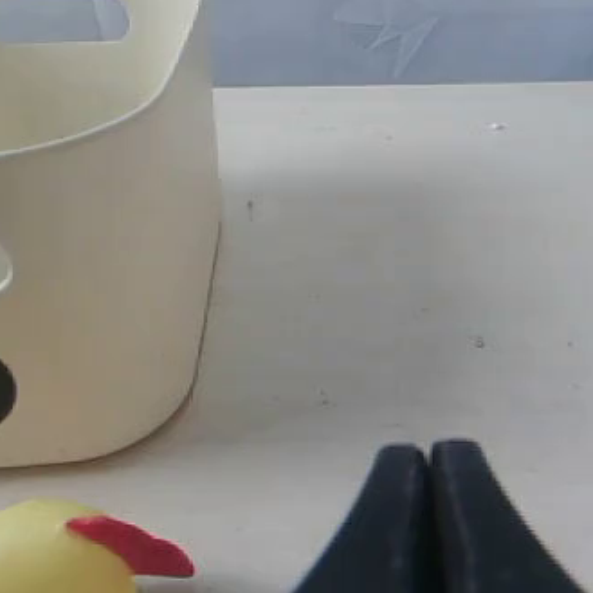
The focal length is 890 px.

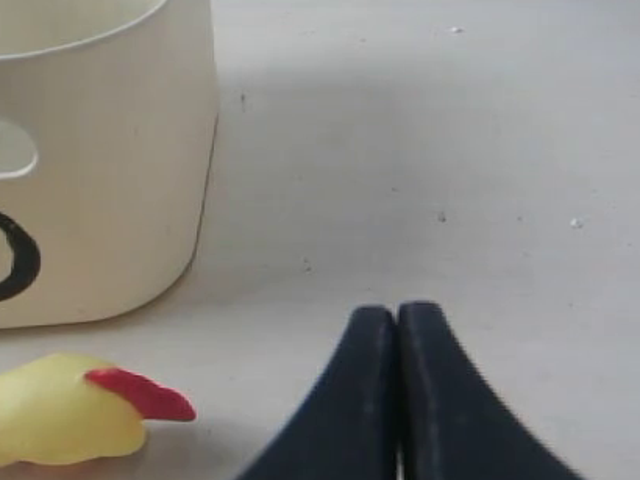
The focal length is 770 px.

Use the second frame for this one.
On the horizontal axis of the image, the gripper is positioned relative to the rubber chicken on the right.
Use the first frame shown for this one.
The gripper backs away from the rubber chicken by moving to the right.
